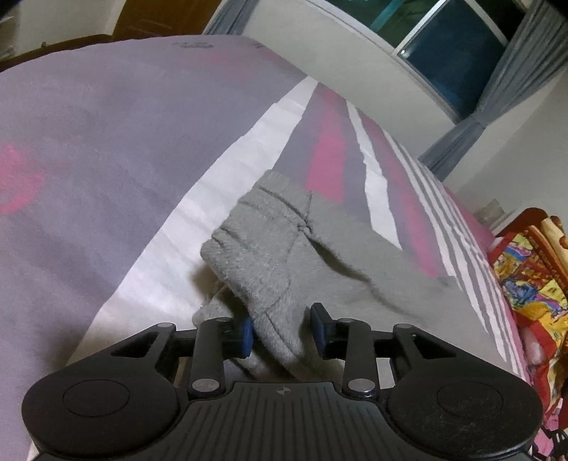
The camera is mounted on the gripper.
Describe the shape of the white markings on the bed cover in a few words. Long, straight stripes
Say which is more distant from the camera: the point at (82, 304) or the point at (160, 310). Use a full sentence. Of the point at (82, 304) and the point at (160, 310), the one with the larger depth is the point at (160, 310).
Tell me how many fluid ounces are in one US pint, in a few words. 16 fluid ounces
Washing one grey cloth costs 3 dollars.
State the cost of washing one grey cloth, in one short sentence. Washing one grey cloth costs 3 dollars.
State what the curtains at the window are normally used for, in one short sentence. Curtains are normally used to block light and give privacy.
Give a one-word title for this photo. Bedroom
